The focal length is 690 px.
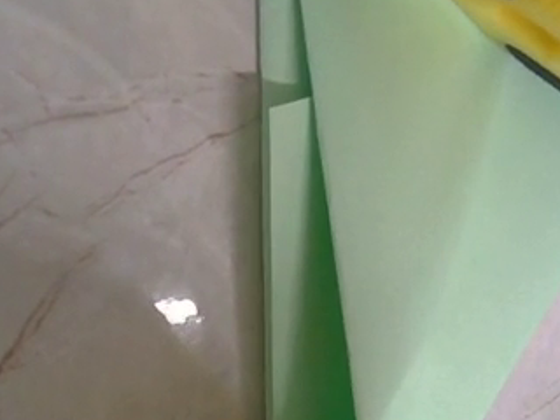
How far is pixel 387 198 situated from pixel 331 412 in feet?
0.097

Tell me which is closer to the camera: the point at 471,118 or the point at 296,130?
the point at 296,130

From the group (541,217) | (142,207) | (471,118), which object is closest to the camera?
(142,207)

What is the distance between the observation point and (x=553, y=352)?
0.442 ft

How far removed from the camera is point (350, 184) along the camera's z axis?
8.2 cm

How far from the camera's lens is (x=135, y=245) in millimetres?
65

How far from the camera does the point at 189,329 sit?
0.071 meters

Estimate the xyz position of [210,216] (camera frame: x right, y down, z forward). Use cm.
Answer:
(-0.7, 0.1, 6.9)

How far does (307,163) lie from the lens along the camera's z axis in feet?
0.250

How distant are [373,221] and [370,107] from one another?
0.56 inches

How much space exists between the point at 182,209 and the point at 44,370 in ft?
0.064

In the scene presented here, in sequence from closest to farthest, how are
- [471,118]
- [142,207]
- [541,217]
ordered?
1. [142,207]
2. [471,118]
3. [541,217]

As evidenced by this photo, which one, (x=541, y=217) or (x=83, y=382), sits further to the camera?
(x=541, y=217)

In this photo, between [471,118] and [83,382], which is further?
[471,118]

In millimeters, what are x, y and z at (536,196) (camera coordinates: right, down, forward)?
(42, -2, 111)

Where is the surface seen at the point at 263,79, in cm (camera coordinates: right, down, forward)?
(-0.2, -1.3, 6.9)

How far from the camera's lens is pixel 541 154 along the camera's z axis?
10.9 cm

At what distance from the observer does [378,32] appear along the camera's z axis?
78 millimetres

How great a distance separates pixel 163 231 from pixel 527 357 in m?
0.088

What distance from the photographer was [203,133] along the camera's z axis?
6.7 cm

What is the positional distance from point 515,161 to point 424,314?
0.091 ft

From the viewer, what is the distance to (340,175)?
0.080 meters
